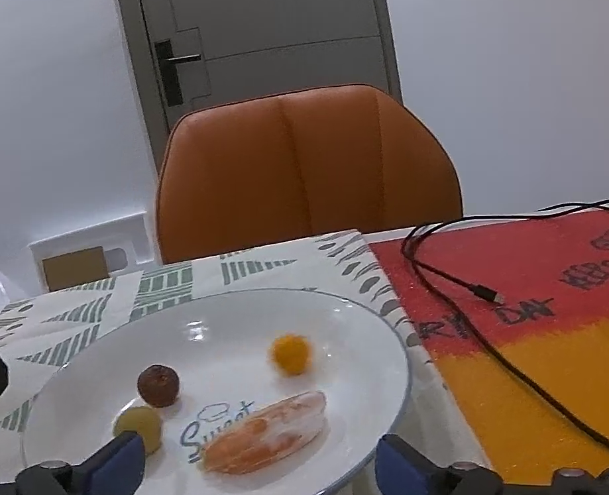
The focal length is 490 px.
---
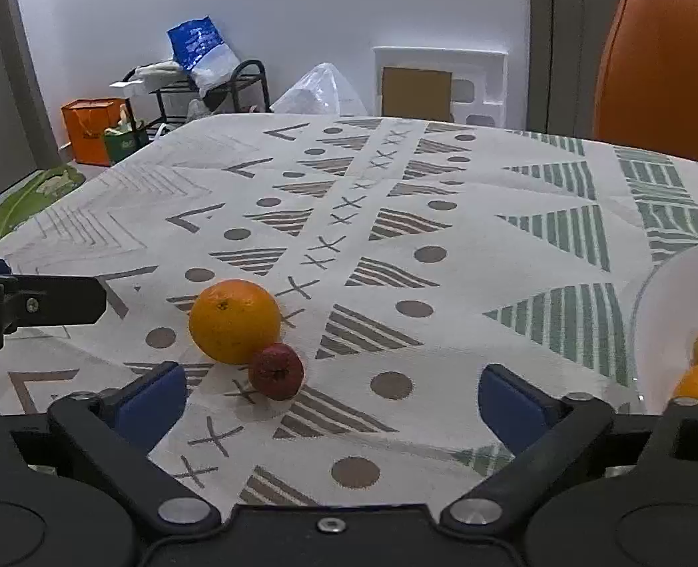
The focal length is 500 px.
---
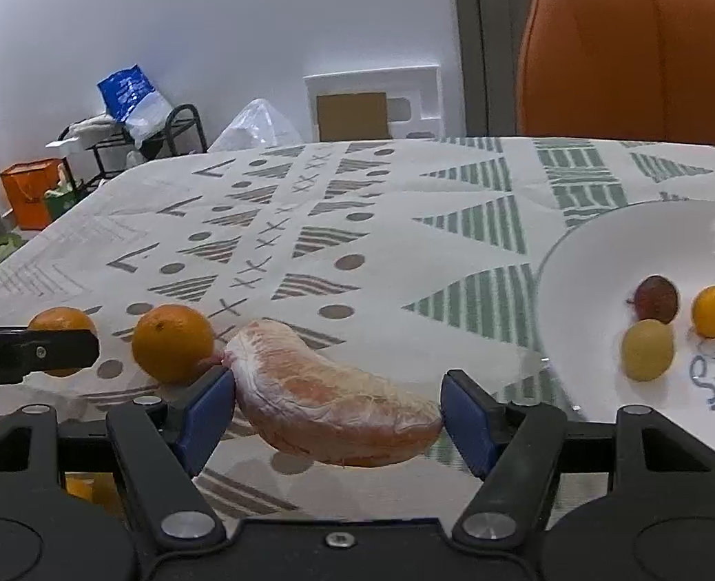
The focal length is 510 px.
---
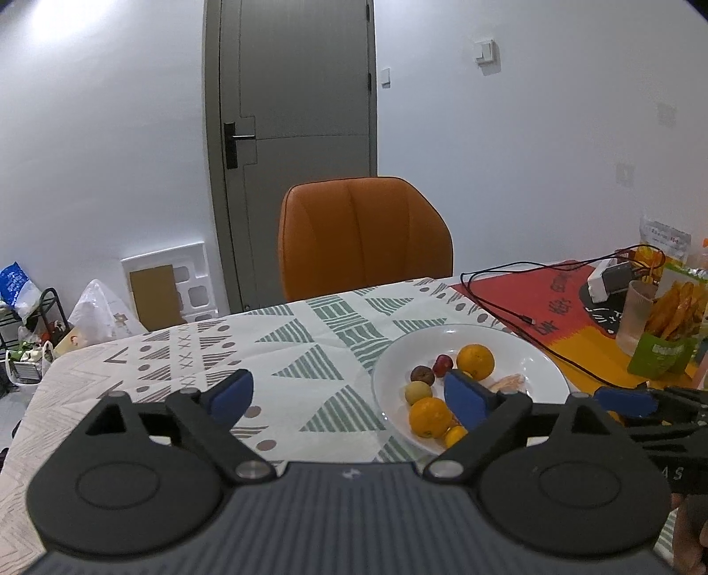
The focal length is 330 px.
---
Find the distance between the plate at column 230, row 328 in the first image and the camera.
Estimated at 12.5 in.
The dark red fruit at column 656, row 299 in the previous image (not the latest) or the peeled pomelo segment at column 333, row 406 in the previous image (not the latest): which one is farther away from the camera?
The dark red fruit is the more distant one.
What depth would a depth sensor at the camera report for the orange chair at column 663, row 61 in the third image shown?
22.8 in from the camera.
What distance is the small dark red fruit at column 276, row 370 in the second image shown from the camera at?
It's roughly 8.1 in from the lens.
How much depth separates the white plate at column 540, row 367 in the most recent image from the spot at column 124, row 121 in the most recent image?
The spot at column 124, row 121 in the most recent image sits 31.3 in further back.
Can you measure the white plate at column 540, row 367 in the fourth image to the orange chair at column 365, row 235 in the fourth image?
Close to 23.1 in.
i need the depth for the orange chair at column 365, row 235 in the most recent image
32.4 in.
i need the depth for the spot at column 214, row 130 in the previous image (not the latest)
About 72.8 in from the camera.
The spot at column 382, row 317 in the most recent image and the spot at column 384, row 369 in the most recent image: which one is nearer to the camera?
Closer: the spot at column 384, row 369 in the most recent image
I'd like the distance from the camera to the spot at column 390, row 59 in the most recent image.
It's 52.0 in away.
